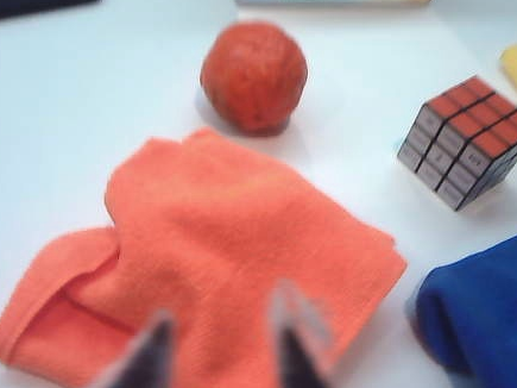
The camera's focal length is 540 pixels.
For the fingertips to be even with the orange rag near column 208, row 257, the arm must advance 13.3 cm.
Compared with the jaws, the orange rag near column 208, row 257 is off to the left.
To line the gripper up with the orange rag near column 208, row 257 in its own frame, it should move 2.5 cm to the left and 10.3 cm down.
